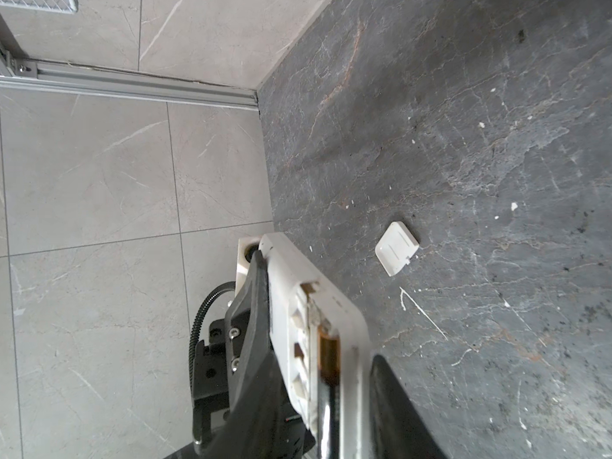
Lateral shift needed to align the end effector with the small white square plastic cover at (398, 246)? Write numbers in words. Right nine centimetres.
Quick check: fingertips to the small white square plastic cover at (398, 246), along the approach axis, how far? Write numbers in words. Twenty-one centimetres.
